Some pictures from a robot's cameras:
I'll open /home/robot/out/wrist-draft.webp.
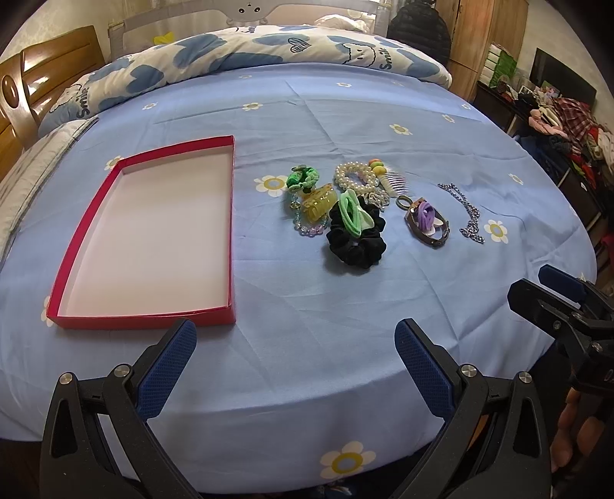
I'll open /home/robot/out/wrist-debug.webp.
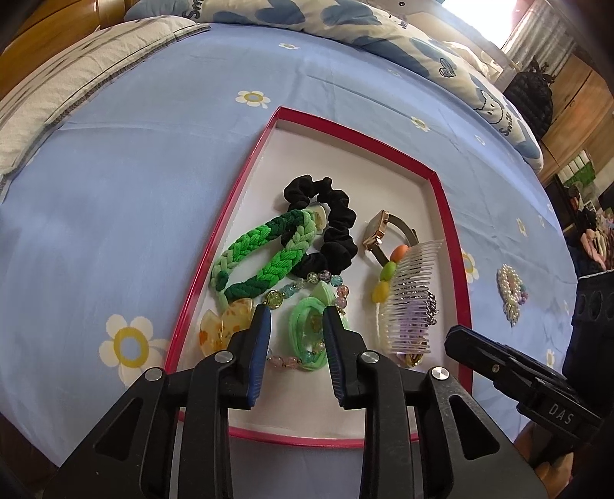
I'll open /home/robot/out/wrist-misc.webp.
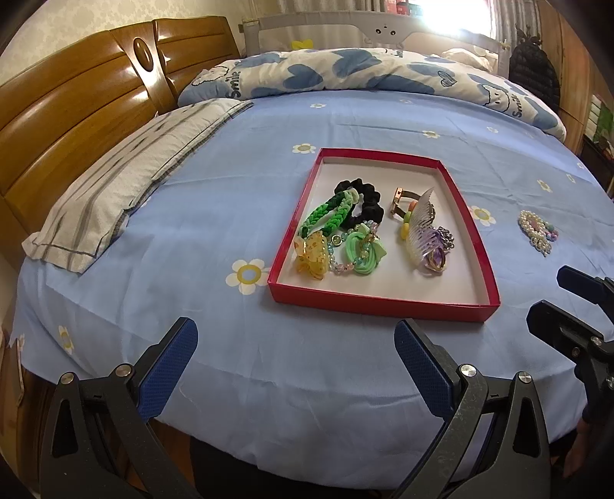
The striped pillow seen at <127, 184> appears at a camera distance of 14.2 inches.
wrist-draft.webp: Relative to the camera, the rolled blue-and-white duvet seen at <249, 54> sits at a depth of 24.8 inches.
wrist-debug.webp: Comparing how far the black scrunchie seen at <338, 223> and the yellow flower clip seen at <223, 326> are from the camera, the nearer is the yellow flower clip.
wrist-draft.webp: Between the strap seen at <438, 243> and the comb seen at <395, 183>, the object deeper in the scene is the comb.
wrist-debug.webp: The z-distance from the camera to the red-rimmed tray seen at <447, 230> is 8.6 inches.
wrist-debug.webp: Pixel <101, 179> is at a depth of 6.1 inches.
